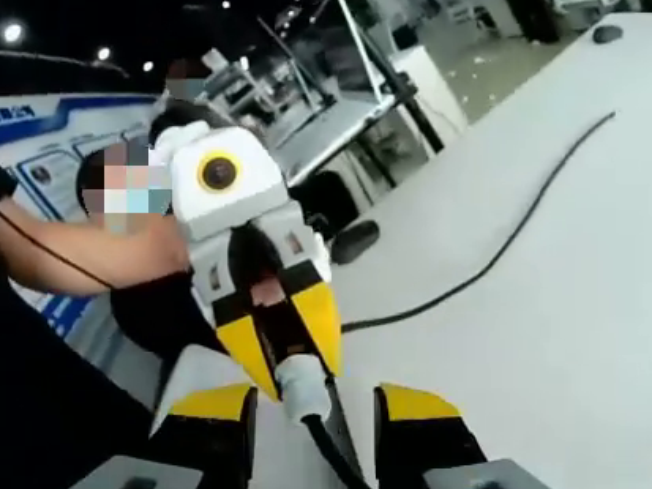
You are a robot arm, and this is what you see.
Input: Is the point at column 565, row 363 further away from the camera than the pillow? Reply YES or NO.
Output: not in the image
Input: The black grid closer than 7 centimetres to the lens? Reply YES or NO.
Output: no black grid visible
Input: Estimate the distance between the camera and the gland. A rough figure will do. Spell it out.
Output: fourteen centimetres
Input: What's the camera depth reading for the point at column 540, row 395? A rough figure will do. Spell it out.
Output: twenty-two centimetres
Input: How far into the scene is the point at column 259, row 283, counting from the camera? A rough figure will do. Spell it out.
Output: twenty-three centimetres
